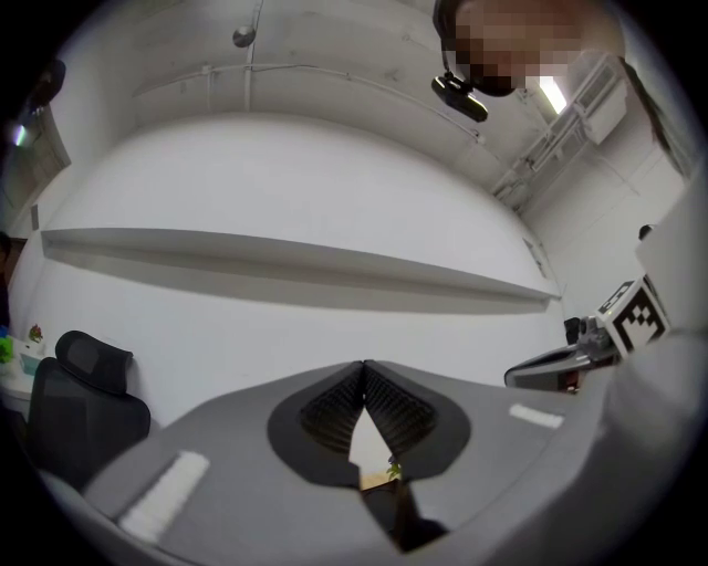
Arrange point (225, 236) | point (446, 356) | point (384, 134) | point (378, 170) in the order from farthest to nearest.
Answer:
point (384, 134) > point (378, 170) > point (446, 356) > point (225, 236)

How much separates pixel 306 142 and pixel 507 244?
1.69 metres

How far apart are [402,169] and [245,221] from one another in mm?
1063

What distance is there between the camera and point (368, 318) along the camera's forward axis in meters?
0.63

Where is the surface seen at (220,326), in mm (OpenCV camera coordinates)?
(-447, 151, 452)

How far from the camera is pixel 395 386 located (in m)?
0.08

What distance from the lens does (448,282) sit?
2.533ft

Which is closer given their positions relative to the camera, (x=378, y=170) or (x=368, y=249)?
(x=368, y=249)

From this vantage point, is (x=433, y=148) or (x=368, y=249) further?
(x=433, y=148)

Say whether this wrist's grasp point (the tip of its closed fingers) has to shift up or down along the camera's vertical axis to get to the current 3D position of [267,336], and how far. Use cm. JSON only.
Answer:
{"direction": "down", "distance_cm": 12.8}

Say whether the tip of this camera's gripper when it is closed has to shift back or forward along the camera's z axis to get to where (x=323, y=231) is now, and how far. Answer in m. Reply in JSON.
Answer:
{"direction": "forward", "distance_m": 0.429}

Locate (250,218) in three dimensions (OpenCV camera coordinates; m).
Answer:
(-0.349, -0.208, 0.479)

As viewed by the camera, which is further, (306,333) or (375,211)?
(375,211)

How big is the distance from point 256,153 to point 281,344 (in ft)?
3.07

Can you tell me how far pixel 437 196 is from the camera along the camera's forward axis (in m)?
0.99

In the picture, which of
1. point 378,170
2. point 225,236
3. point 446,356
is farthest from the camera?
point 378,170

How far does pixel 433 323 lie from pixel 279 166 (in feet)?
3.36

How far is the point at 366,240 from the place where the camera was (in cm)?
57.7

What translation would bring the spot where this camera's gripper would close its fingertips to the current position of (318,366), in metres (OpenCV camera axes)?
(-0.131, 0.223, 0.387)

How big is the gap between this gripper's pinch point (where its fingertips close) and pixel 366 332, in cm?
50.9

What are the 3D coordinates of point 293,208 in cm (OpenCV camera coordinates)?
(-22.4, -26.2, 55.0)

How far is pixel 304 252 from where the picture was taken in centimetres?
54.2

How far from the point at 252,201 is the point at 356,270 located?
0.47 meters

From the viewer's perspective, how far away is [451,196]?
109.8 centimetres

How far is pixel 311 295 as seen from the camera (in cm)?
59.9

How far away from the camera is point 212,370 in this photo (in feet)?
1.27

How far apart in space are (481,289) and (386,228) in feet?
2.36
